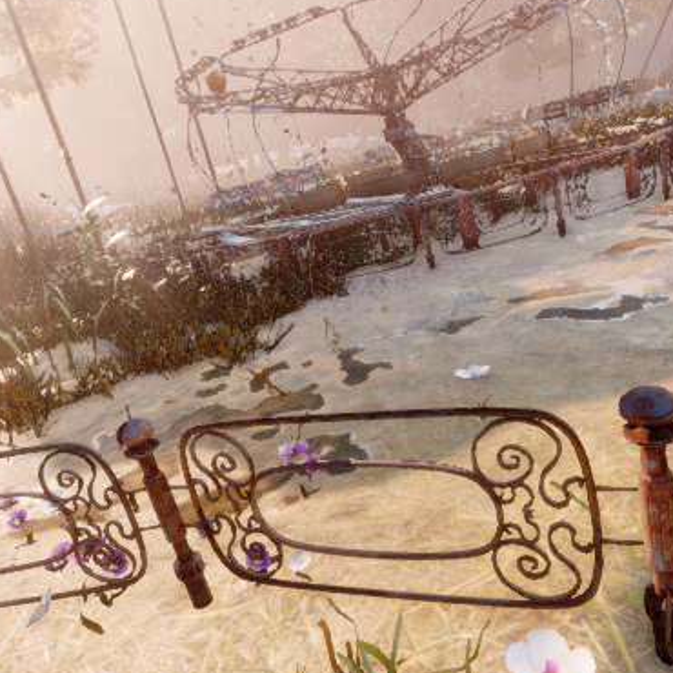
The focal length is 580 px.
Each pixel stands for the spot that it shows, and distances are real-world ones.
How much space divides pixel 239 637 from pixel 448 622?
918 mm

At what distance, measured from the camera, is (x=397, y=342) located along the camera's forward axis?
5920 mm

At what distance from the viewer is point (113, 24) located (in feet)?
200

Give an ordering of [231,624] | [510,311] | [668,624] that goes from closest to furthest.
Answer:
[668,624]
[231,624]
[510,311]

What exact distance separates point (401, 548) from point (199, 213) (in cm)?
2348

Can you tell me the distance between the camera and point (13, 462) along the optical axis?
5457mm

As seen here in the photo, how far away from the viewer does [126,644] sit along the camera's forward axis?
2.67m

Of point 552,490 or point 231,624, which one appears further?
point 552,490

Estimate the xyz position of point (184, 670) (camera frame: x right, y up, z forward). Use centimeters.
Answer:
(-64, -142, 243)

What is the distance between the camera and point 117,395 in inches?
261

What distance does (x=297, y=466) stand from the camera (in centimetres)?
225

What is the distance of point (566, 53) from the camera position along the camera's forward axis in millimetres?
50270

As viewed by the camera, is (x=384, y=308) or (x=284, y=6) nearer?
(x=384, y=308)

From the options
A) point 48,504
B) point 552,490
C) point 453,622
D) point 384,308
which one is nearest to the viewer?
point 453,622

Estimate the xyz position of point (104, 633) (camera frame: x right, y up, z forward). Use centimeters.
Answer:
(-112, -144, 278)

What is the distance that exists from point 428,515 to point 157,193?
182ft

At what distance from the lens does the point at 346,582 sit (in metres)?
2.69

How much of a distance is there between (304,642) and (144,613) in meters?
0.94

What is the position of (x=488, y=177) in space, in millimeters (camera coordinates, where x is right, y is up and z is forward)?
(3111, 3240, 12013)

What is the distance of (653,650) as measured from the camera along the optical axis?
198 centimetres

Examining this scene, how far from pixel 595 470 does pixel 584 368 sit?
137 centimetres

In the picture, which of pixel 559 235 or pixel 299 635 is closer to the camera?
pixel 299 635

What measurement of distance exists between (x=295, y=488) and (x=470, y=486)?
44.6 inches
